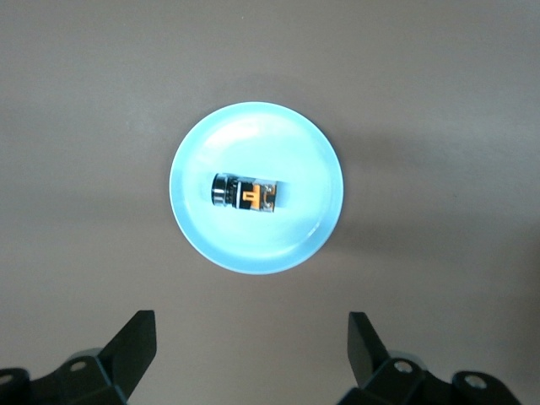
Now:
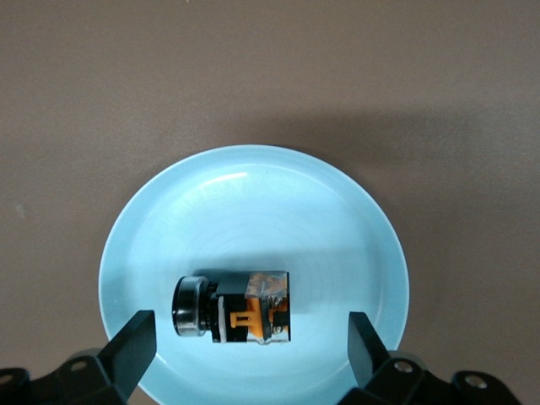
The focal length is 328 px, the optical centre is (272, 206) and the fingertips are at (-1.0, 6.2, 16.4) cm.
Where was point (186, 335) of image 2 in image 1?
[217, 204]
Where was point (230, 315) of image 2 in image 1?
[243, 193]
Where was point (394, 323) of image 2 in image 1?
[333, 215]
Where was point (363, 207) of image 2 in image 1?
[323, 146]
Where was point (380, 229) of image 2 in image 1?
[331, 161]
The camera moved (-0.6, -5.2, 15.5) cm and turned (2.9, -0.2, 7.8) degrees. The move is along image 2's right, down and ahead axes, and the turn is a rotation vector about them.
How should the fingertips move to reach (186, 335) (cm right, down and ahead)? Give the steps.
Match in image 1: (217, 204)
Lens distortion: small
Without the rotation = (217, 204) rotated by (-2.9, 0.2, -7.8) degrees = (219, 228)
Disparity in y = 228 - 335 = -107 px
Pixels from centre = 228 - 206 = 22 px
Depth = (focal length * move down - pixels from centre * move ahead) / disparity = (328 * (-5.2) - 22 * 15.5) / (-107) = (-1705.6 - 341) / (-107) = -2046.6 / (-107) = 19.1 cm
Right of the camera = (x - centre x) * depth / focal length = (186 - 272) * 19.1 / 328 = -5.0 cm
Down from the camera = (y - centre y) * depth / focal length = (335 - 206) * 19.1 / 328 = 7.5 cm
Offset = (right, down, depth) - fingertips = (-5.0, 7.5, 19.1) - (-1.0, 6.2, 16.4) = (-4.0, 1.3, 2.7) cm
Between the fingers? no
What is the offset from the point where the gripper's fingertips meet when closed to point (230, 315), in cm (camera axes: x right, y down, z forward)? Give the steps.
Match in image 1: (243, 193)
Lens distortion: small
Without the rotation = (243, 193) rotated by (-2.9, 0.2, -7.8) degrees = (244, 214)
Disparity in y = 214 - 315 = -101 px
Pixels from centre = 214 - 206 = 8 px
Depth = (focal length * move down - pixels from centre * move ahead) / disparity = (328 * (-5.2) - 8 * 15.5) / (-101) = (-1705.6 - 124) / (-101) = -1829.6 / (-101) = 18.1 cm
Right of the camera = (x - centre x) * depth / focal length = (230 - 272) * 18.1 / 328 = -2.3 cm
Down from the camera = (y - centre y) * depth / focal length = (315 - 206) * 18.1 / 328 = 6.0 cm
Offset = (right, down, depth) - fingertips = (-2.3, 6.0, 18.1) - (-1.0, 6.2, 16.4) = (-1.3, -0.2, 1.7) cm
Between the fingers? no
